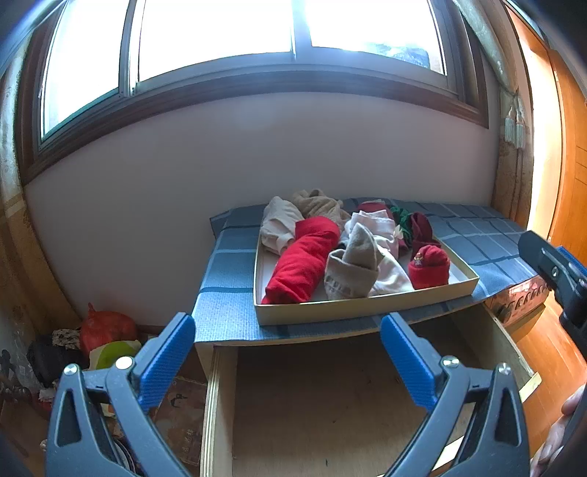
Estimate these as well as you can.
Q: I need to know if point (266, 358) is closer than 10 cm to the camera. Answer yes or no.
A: No.
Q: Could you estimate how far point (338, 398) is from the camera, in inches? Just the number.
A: 8.9
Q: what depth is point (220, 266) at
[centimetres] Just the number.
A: 31.4
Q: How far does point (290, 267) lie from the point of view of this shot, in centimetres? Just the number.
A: 22.6
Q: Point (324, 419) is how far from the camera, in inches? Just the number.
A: 8.0
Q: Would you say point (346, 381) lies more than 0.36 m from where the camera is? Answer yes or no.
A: No.
